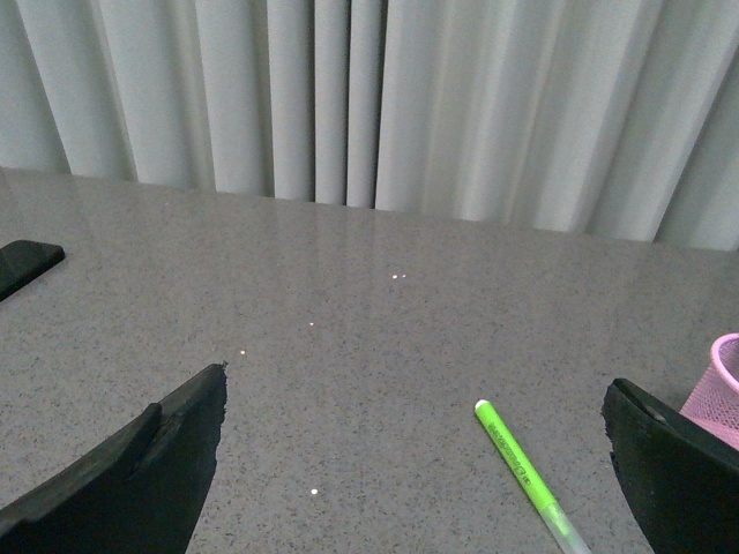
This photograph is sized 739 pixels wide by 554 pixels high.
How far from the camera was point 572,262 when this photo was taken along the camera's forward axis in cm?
61.4

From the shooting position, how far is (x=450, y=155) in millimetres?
683

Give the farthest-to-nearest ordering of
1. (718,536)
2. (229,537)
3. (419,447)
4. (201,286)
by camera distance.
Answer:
(201,286)
(419,447)
(229,537)
(718,536)

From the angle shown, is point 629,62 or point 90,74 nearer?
point 629,62

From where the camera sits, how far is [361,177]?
70.9 cm

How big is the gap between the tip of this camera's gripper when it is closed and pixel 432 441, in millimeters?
278

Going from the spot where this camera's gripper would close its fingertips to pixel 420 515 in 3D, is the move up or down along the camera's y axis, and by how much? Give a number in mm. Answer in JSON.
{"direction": "down", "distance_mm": 133}

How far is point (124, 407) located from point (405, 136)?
49.7cm

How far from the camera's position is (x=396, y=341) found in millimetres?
459

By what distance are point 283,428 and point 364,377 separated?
0.087 meters

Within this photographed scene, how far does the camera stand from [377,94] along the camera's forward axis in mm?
641

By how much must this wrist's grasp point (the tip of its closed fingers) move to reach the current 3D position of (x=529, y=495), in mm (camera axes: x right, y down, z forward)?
(102, 125, 214)

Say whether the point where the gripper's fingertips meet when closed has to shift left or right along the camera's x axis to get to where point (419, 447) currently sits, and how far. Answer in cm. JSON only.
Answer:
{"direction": "right", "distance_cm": 3.0}

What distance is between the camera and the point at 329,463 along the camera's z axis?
337mm

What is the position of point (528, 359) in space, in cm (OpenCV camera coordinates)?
(15.3, 7.3, 44.3)

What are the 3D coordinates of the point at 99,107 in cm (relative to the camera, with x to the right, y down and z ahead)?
(-43.9, -28.7, 74.4)

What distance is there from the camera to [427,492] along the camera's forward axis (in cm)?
32.0

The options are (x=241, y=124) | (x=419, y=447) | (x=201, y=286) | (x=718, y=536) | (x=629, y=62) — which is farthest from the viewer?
(x=241, y=124)

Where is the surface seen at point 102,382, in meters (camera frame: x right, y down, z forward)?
(-0.232, 0.086, 0.397)

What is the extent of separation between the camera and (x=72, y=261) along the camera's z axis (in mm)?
565

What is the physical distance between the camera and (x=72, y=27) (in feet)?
2.213

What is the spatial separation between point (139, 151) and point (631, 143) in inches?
29.65

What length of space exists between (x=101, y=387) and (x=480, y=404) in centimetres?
32.2

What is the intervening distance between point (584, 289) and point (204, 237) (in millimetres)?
498

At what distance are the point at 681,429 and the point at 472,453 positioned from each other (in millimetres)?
288

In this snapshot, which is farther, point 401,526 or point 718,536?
point 401,526

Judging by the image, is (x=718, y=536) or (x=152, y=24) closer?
(x=718, y=536)
